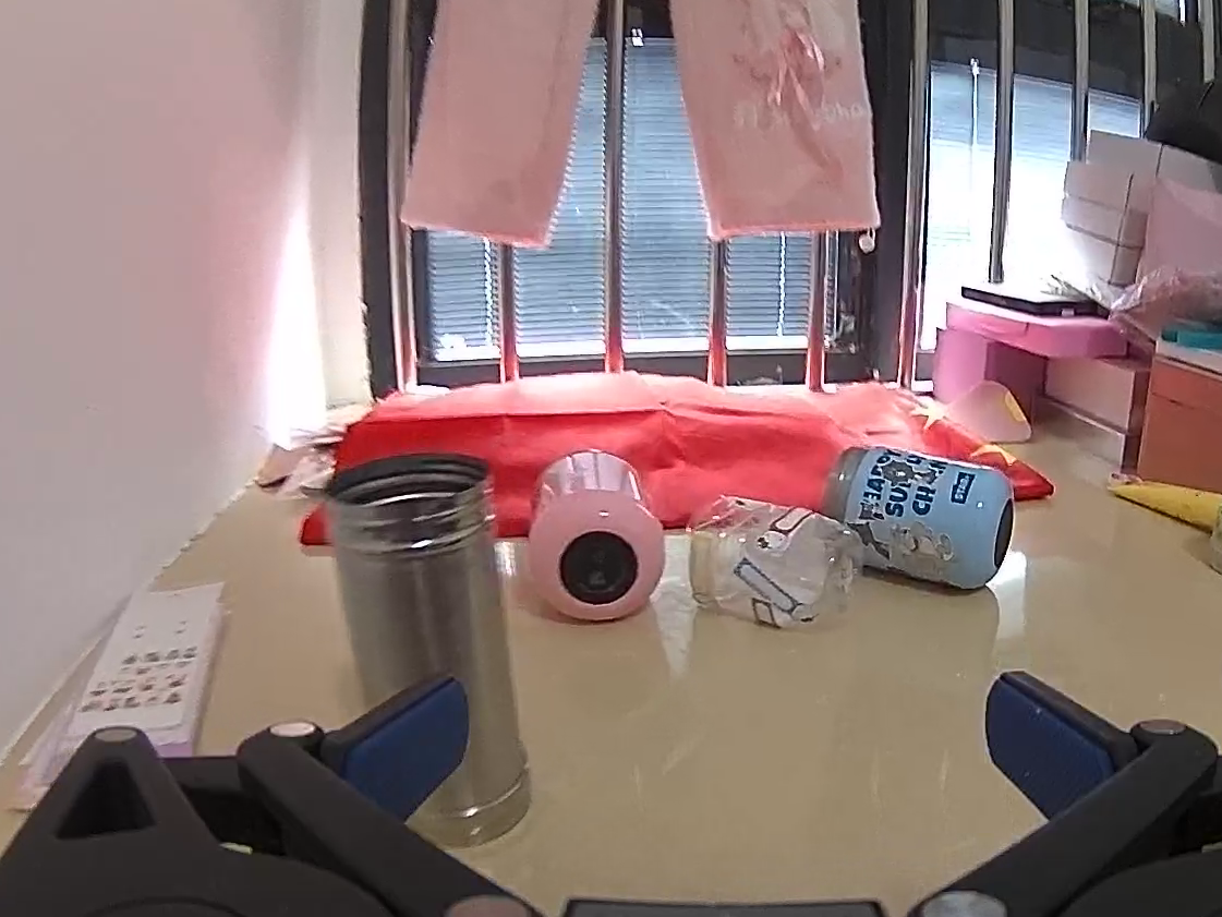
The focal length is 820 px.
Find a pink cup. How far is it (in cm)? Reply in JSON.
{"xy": [597, 549], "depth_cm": 45.7}
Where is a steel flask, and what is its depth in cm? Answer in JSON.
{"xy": [428, 636], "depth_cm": 26.8}
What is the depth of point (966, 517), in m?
0.49
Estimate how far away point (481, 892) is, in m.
0.06
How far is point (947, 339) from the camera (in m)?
1.04
